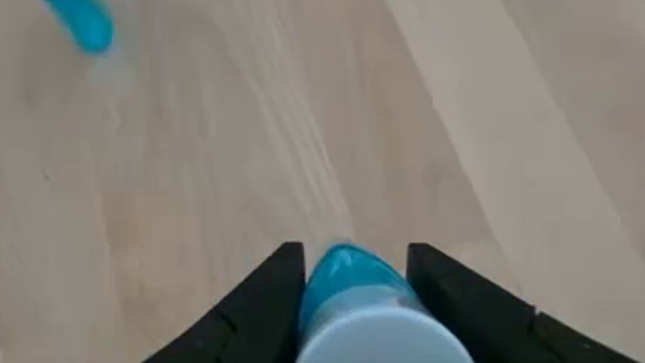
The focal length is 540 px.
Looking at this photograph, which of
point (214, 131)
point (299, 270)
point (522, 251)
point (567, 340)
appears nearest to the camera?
point (567, 340)

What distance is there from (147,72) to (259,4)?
5.8cm

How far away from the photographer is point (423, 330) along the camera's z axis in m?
0.06

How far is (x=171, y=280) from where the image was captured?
19.8 cm

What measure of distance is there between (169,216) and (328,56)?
9.2cm

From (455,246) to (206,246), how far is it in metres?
0.09

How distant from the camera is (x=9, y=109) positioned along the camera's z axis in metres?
0.23

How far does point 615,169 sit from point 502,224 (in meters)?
0.05

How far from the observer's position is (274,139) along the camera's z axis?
216 millimetres

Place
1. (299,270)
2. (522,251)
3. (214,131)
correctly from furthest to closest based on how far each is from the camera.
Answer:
1. (214,131)
2. (522,251)
3. (299,270)

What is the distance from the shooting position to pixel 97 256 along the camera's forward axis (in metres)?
0.20

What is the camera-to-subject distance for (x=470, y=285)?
8.5 centimetres

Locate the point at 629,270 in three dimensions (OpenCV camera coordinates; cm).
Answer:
(10.6, 3.1, 19.1)

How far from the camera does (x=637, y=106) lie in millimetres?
212

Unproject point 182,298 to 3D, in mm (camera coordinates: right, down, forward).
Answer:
(-51, 42, 195)

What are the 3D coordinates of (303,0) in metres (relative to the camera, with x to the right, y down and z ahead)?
(-0.009, -0.080, 0.238)

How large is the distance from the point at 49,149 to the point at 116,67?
0.147 feet

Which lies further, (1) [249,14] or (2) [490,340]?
(1) [249,14]

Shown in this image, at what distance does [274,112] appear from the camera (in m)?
0.22

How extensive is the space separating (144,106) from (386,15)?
0.11m

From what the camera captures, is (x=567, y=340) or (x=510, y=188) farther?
(x=510, y=188)

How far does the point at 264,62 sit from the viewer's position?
228 mm
